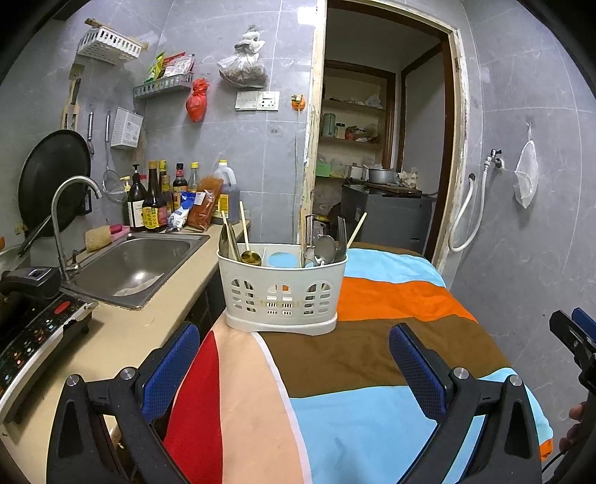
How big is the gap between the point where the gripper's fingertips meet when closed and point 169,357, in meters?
0.074

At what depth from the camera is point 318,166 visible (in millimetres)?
1927

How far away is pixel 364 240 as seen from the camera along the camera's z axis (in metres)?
1.354

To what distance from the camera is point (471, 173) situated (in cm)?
80.9

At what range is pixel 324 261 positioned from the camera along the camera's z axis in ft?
1.139

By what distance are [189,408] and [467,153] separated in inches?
51.28

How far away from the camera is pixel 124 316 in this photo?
324mm

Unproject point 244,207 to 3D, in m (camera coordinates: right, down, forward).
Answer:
(-0.207, -0.217, 0.924)

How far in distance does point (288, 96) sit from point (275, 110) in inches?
3.24

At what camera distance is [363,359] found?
0.300 meters

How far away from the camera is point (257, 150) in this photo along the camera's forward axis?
830mm

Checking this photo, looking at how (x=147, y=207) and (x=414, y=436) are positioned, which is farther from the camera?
(x=147, y=207)

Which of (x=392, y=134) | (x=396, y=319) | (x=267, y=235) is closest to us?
(x=396, y=319)

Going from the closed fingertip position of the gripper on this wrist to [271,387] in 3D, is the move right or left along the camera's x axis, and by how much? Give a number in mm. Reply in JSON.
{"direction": "left", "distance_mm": 29}

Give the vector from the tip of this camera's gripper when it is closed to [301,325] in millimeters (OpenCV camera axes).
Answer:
(10, 69, 217)

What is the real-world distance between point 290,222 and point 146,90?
0.884 meters

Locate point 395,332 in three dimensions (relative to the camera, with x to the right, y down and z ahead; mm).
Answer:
(50, 36, 102)

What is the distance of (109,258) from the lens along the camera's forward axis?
0.577 m

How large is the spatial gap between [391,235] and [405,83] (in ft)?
5.032

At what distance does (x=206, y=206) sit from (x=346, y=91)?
1976 millimetres

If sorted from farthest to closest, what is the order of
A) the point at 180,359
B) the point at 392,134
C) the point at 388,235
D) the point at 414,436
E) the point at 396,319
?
the point at 392,134 > the point at 388,235 > the point at 396,319 > the point at 414,436 > the point at 180,359

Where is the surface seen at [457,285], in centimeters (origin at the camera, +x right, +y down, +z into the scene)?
(86.7, 13.6, 98.9)

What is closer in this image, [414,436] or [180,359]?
[180,359]

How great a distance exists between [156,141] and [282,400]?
1.079 meters

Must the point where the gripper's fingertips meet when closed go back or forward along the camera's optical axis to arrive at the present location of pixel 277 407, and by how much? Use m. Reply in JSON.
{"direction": "forward", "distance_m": 0.096}

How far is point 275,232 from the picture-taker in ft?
3.182
